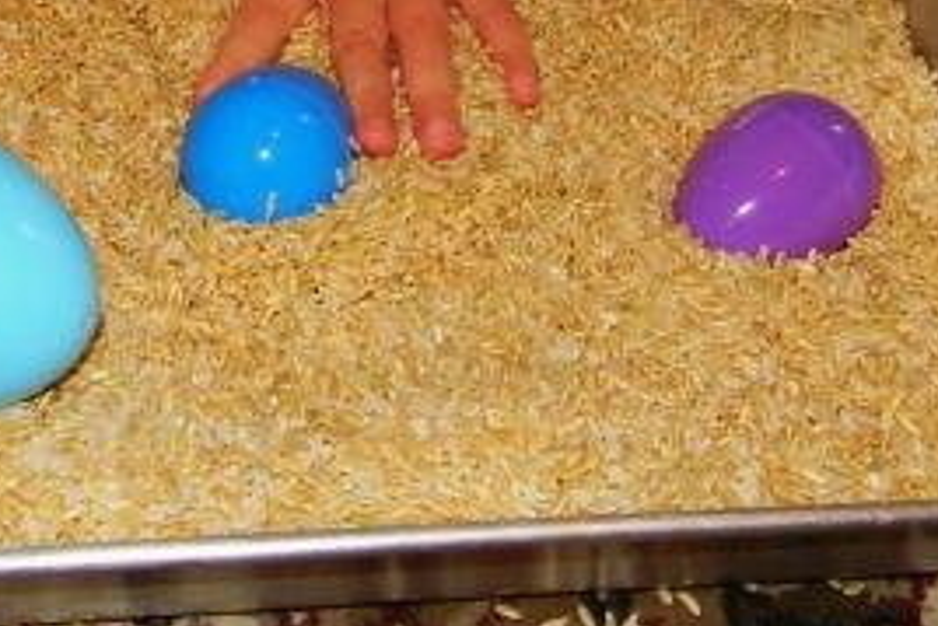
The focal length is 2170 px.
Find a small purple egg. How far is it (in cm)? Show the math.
Location: (782, 180)
Endpoints: (673, 208), (876, 155)
Apparent size = √((876 - 673)² + (208 - 155)²) = 210 px
Actual size ≈ 5.5 cm
Depth = focal length · actual size / apparent size = 2170 · 5.5 / 210 = 56.8 cm
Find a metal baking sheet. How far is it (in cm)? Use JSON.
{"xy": [341, 564], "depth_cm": 50.2}
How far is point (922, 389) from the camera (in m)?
0.551
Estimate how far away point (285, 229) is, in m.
0.571
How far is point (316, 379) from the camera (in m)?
0.547
